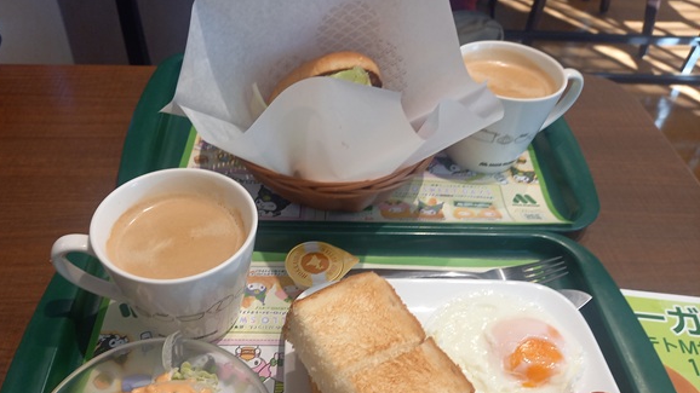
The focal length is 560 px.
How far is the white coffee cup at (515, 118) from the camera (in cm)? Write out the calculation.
Opposite edges: (446, 151), (583, 76)
Physical size ≈ 13.4 cm
Apparent size = sqrt((583 - 446)^2 + (151 - 76)^2) = 156 px
Depth = focal length * physical size / apparent size = 560 * 13.4 / 156 = 48.1 cm
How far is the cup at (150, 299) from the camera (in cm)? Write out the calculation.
Opposite edges: (50, 254), (252, 254)
Physical size ≈ 12.4 cm
Apparent size = 252 - 50 = 202 px
Depth = focal length * physical size / apparent size = 560 * 12.4 / 202 = 34.4 cm
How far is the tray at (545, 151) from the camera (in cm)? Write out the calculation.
Opposite edges: (130, 123), (599, 201)
Physical size ≈ 41.8 cm
Apparent size = sqrt((599 - 130)^2 + (201 - 123)^2) = 475 px
Depth = focal length * physical size / apparent size = 560 * 41.8 / 475 = 49.3 cm
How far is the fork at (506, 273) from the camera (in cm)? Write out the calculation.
Opposite edges: (350, 273), (566, 259)
Physical size ≈ 15.0 cm
Apparent size = sqrt((566 - 350)^2 + (273 - 259)^2) = 216 px
Depth = focal length * physical size / apparent size = 560 * 15.0 / 216 = 38.9 cm
